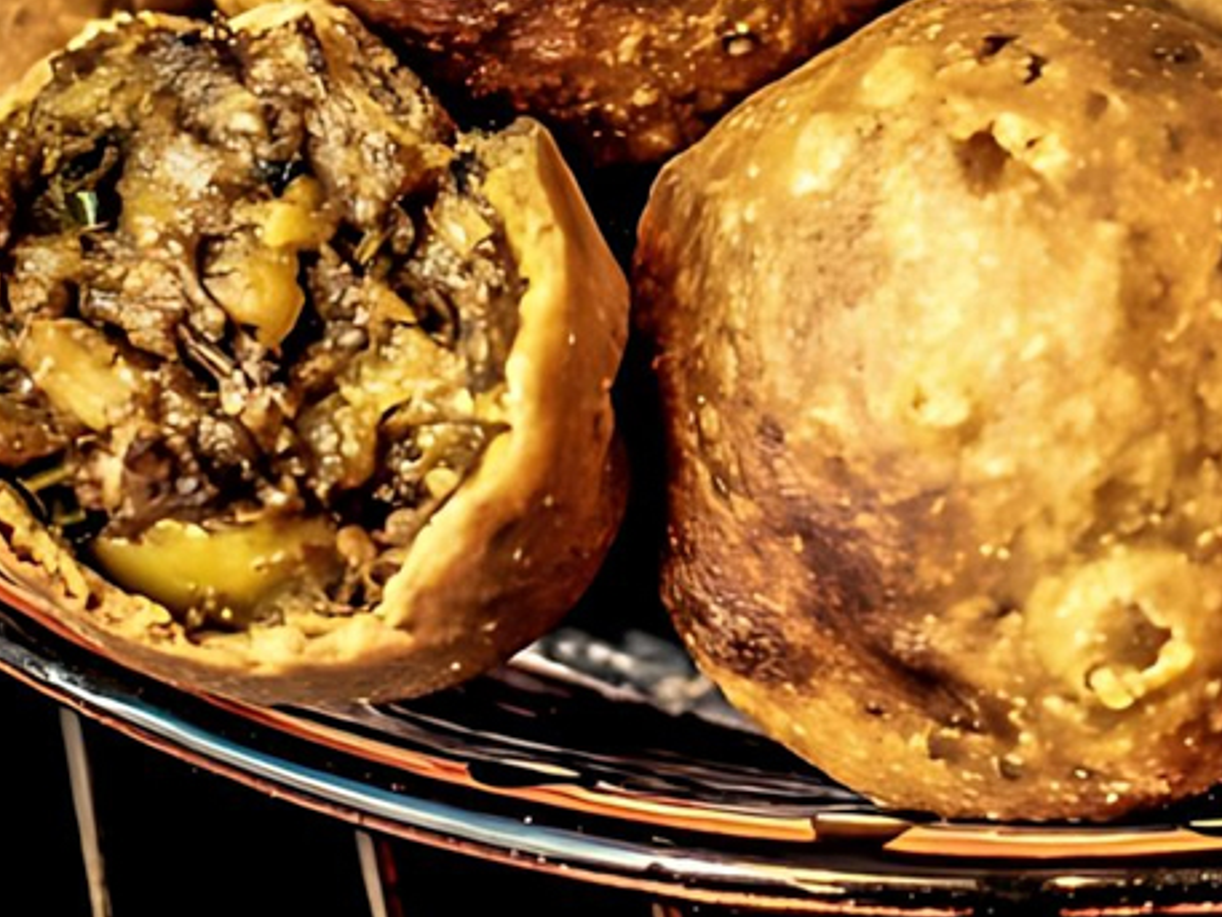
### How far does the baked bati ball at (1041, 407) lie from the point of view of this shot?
Roughly 489mm

